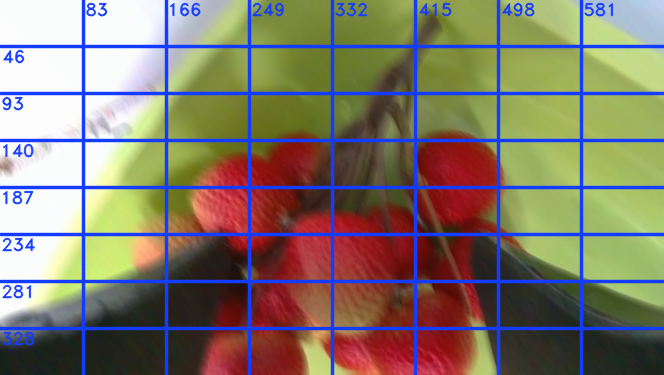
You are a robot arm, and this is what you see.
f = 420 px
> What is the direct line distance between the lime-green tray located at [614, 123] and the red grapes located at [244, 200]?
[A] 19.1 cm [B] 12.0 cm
B
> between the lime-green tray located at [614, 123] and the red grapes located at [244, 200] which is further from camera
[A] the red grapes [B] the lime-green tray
A
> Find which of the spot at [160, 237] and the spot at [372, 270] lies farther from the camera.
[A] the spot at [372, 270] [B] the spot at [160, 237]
B
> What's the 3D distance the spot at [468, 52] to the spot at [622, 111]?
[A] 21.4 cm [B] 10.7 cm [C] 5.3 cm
C
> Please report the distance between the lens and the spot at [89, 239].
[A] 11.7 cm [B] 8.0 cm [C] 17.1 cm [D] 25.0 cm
C
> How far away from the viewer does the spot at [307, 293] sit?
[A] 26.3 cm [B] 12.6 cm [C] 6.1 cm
B
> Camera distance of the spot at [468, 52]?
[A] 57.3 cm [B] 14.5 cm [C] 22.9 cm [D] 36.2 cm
B
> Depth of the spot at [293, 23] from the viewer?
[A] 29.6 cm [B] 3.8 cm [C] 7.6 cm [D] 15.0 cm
D
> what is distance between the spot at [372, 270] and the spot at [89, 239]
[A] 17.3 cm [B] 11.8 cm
B
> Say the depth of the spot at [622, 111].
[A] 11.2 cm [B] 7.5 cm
A
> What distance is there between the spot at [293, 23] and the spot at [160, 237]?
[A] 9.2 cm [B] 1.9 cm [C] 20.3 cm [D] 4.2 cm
A
